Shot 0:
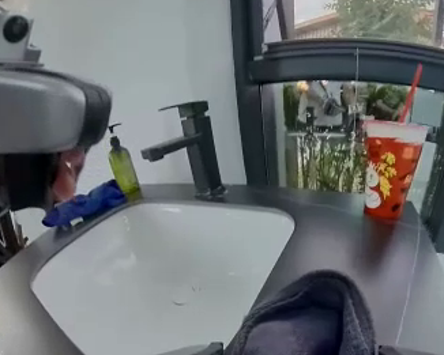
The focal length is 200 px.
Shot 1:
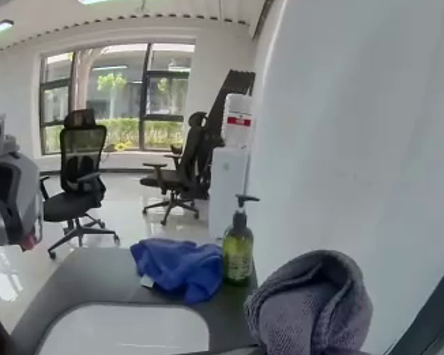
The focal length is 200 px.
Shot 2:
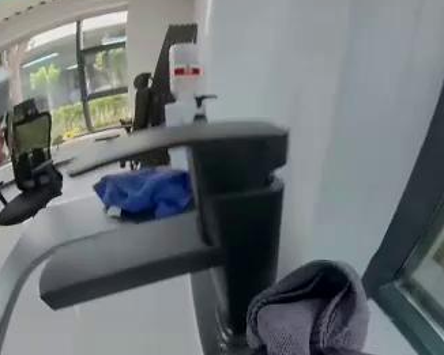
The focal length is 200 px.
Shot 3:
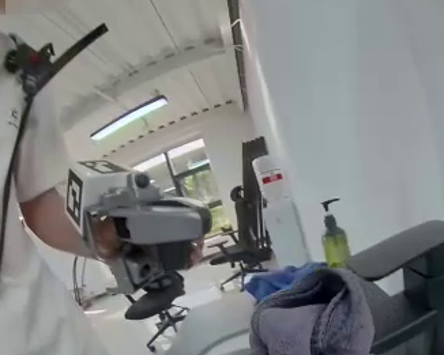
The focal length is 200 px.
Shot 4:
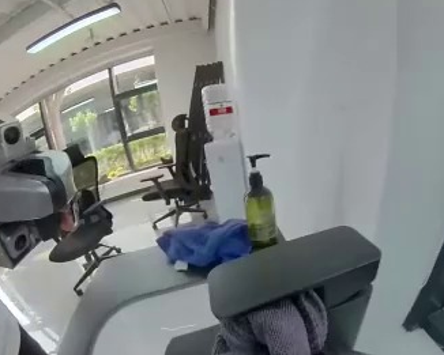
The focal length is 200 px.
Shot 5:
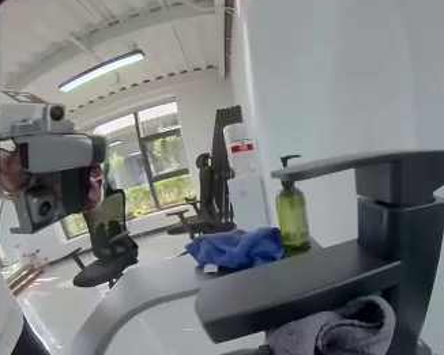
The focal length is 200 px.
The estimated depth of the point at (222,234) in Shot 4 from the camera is 0.407 m.
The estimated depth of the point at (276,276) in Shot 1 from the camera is 0.106 m.
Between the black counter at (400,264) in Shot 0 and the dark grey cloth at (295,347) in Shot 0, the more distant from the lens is the black counter.
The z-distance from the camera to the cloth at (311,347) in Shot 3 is 0.069 m.
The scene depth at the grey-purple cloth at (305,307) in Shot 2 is 0.083 m.
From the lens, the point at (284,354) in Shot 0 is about 0.063 m away.
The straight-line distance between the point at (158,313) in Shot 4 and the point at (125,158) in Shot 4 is 4.481 m.
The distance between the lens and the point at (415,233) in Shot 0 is 0.183 m.
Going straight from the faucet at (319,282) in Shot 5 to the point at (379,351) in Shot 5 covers 0.054 m.
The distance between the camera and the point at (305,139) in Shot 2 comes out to 0.304 m.
